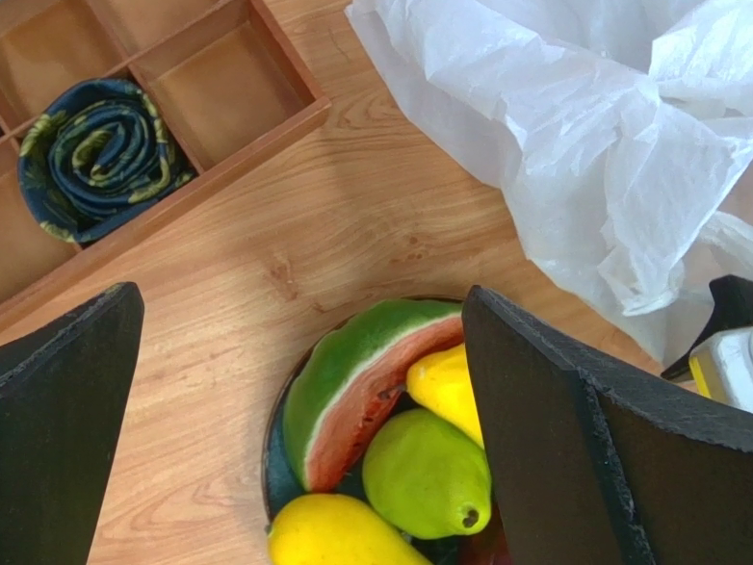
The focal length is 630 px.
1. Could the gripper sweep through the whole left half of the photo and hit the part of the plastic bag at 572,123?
no
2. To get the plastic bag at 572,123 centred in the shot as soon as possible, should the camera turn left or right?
right
